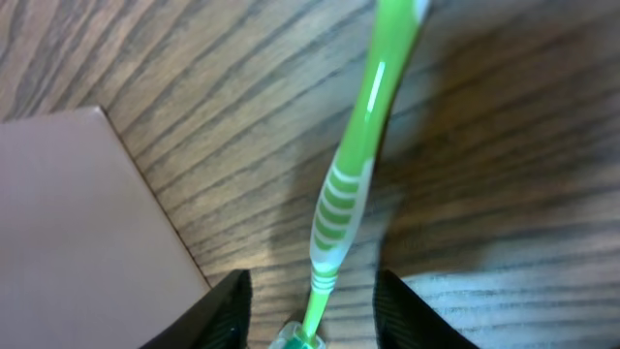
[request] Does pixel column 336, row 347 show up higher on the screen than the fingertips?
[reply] no
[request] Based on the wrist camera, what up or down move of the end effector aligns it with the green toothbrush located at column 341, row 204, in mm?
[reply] 27 up
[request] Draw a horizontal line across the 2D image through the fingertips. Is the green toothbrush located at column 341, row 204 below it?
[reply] no
